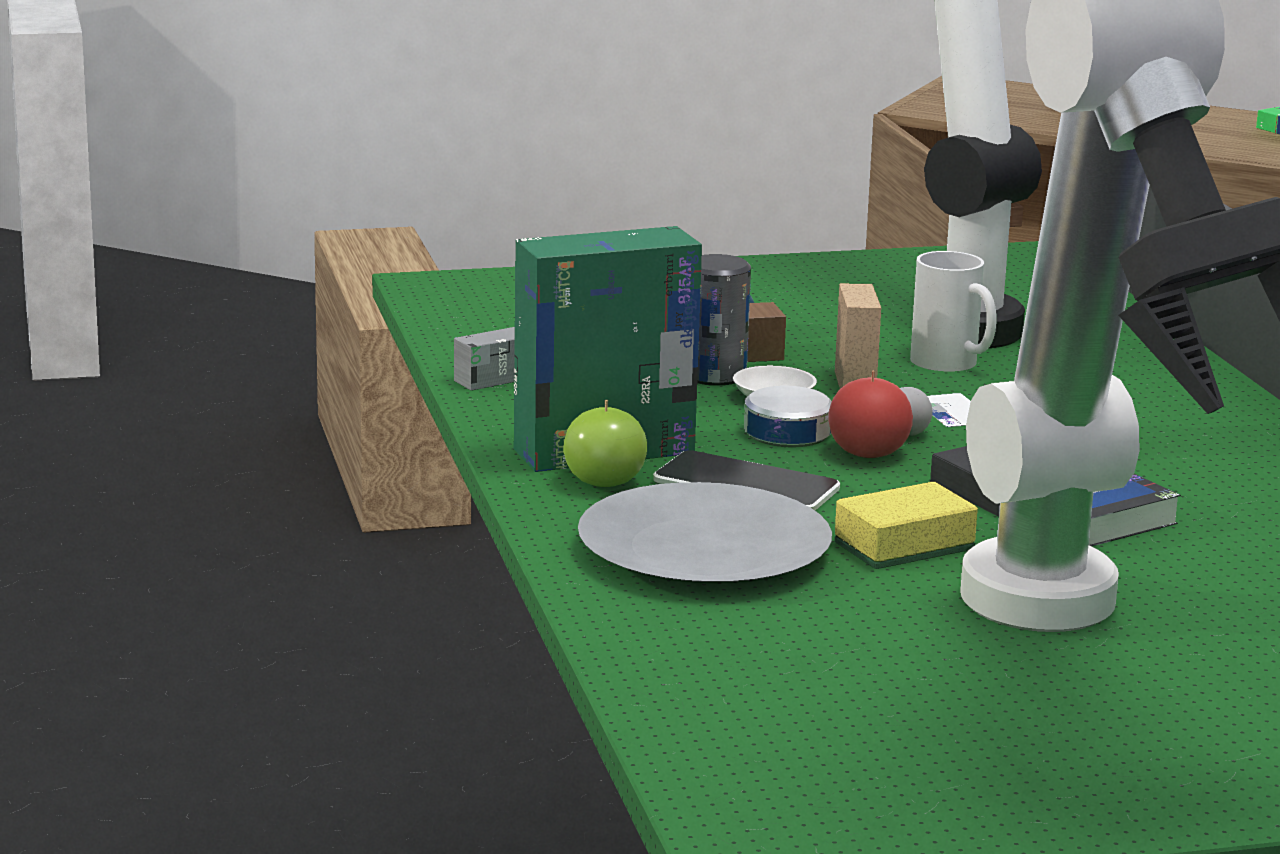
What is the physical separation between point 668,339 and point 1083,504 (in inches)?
18.62

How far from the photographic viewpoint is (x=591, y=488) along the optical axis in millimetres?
2334

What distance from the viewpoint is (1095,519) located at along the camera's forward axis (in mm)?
2231

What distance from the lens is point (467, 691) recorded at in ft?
12.987

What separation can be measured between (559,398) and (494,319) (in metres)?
0.454

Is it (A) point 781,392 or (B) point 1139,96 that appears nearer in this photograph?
(B) point 1139,96

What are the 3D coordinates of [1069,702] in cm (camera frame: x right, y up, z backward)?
(32.7, -21.0, -195.0)

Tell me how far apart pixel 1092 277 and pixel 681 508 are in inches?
18.77

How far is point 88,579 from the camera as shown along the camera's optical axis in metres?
4.316

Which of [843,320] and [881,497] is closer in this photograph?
[881,497]

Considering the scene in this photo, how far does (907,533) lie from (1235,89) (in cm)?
290.0

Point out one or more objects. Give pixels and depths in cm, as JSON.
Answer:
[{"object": "phone", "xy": [748, 476], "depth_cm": 234.9}, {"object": "card", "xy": [950, 409], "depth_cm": 255.3}]

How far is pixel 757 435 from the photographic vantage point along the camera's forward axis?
2.451m

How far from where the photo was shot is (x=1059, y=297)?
77.85 inches

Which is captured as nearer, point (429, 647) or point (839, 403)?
point (839, 403)

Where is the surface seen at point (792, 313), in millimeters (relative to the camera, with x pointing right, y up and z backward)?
(169, 125, -2833)

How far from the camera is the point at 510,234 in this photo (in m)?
5.631

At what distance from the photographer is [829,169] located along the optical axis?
525.3cm
